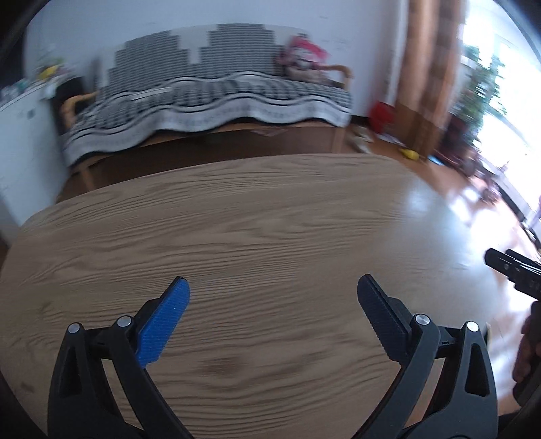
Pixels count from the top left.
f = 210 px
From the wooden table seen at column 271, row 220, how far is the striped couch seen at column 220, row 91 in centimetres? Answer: 84.8 cm
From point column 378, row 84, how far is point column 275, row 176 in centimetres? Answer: 223.9 cm
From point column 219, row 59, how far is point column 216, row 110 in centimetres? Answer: 61.7 cm
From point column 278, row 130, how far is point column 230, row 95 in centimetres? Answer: 84.4 cm
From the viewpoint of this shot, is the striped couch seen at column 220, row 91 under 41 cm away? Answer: no
